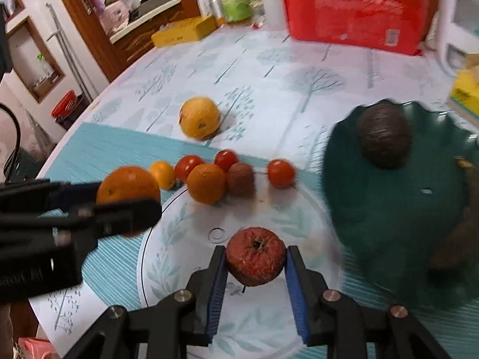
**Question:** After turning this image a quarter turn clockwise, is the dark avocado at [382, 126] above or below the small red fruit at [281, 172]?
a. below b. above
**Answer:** a

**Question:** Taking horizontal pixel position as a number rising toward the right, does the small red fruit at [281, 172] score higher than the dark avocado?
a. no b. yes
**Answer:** a

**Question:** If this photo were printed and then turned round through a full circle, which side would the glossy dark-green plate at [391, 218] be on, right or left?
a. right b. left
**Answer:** a

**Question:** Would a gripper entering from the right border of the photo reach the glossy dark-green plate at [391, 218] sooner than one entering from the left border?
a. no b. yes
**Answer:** b

